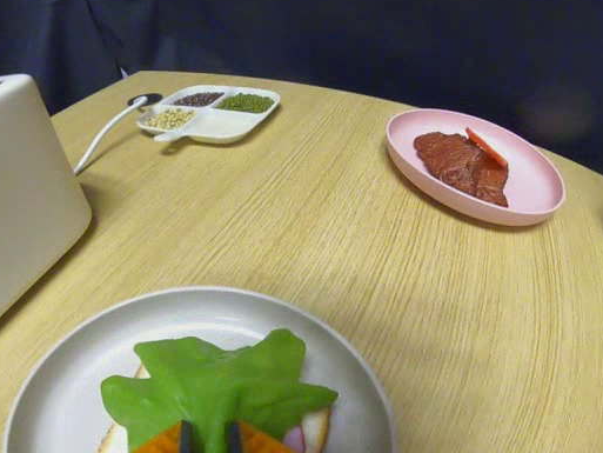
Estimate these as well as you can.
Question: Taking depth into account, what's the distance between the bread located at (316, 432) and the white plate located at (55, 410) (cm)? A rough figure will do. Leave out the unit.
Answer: 14

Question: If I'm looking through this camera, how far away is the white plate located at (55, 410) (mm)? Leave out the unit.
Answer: 150

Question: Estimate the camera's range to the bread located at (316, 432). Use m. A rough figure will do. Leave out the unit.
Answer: 0.15

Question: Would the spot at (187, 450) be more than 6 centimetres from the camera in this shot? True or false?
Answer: True

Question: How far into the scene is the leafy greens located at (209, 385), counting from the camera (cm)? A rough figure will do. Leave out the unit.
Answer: 14

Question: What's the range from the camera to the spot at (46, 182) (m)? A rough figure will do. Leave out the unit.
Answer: 0.22

